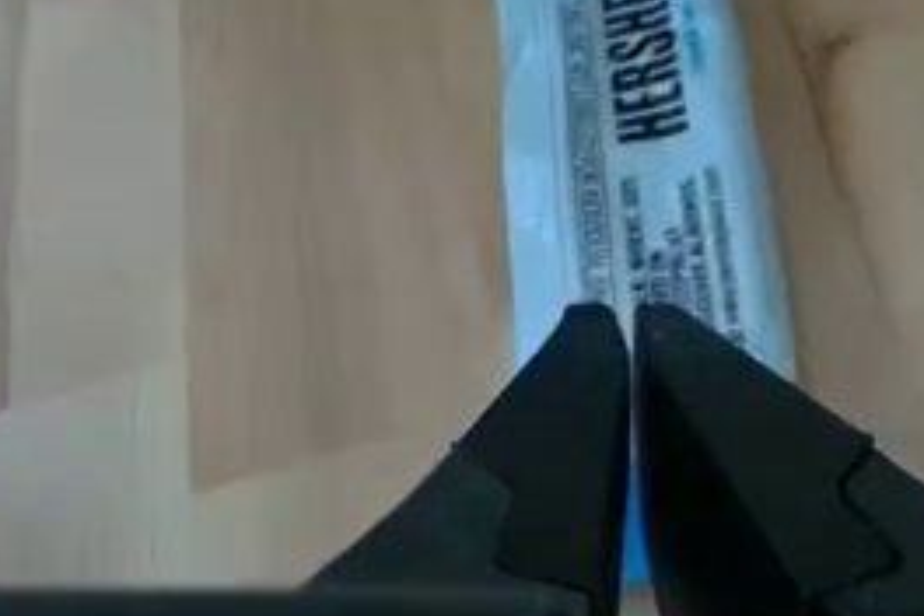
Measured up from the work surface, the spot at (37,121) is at 0 millimetres.
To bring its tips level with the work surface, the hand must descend 18 millimetres.
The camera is 120 millimetres above the work surface.
